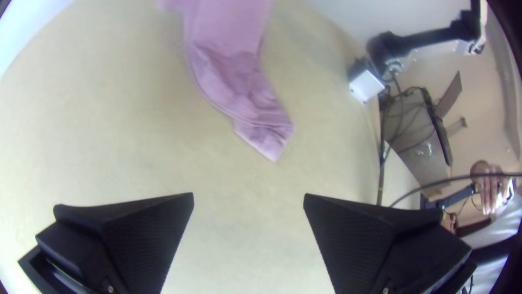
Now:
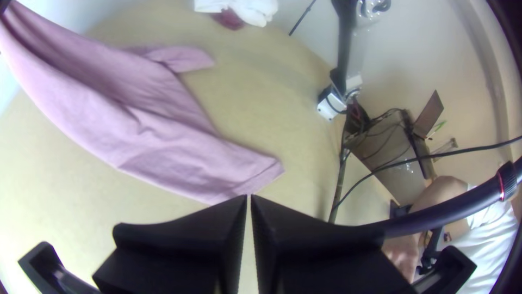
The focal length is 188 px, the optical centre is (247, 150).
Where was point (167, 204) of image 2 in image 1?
hidden
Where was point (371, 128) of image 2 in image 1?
[392, 107]
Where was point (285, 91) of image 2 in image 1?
[310, 66]
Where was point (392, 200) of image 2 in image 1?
[422, 194]
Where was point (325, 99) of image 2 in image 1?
[360, 77]
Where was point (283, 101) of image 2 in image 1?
[310, 80]
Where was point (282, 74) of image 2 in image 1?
[303, 44]
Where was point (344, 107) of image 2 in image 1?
[382, 88]
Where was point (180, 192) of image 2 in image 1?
hidden
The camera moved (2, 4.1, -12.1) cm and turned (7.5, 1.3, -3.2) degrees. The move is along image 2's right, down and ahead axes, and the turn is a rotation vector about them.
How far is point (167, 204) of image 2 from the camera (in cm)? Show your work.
Match in image 1: hidden, so can't triangulate
Depth ~ 24.2 cm
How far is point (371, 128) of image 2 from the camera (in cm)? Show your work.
Match in image 1: (392, 107)
Lens distortion: too large to triangulate
Depth ~ 79.8 cm
